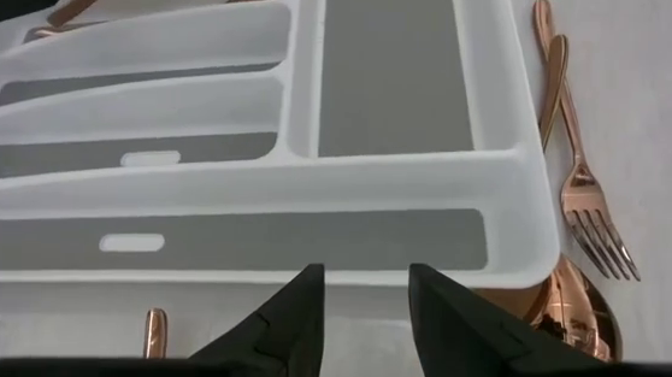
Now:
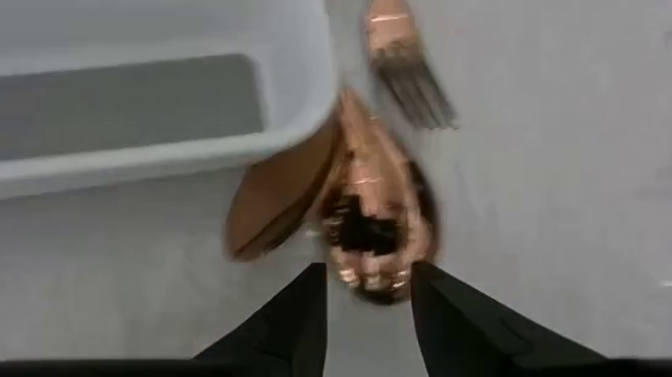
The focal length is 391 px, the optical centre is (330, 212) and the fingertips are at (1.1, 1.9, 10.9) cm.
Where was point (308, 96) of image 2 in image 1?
[539, 257]
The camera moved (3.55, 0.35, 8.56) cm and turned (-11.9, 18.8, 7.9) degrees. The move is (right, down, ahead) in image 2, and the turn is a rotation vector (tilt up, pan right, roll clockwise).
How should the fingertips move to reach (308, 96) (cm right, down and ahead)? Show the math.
In image 1: (539, 257)
Lens distortion: small
With the camera's turn undone = (539, 257) rotated by (11.9, -18.8, -7.9) degrees = (393, 157)
Shift in x = 393 − 308 = 85 px
Pixels from centre = 393 − 330 = 63 px
Depth = (focal length × move right − pixels from centre × move ahead) / shift = (391 × 3.55 − 63 × 8.56) / 85 = (1388.05 − 539.28) / 85 = 848.77 / 85 = 10.0 cm
Right of the camera = (x − centre x) × depth / focal length = (308 − 330) × 10.0 / 391 = -0.6 cm
Down from the camera = (y − centre y) × depth / focal length = (96 − 212) × 10.0 / 391 = -3.0 cm
Offset = (right, down, depth) − fingertips = (-0.6, -3.0, 10.0) − (1.1, 1.9, 10.9) = (-1.7, -4.9, -0.9) cm
Would the fingertips close on that exact spot? no
